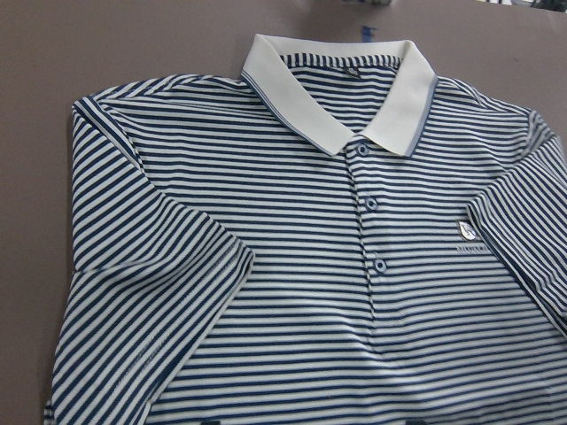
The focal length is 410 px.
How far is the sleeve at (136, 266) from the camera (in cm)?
26.1
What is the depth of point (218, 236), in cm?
29.0
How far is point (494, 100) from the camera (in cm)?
42.1
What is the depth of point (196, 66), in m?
0.33
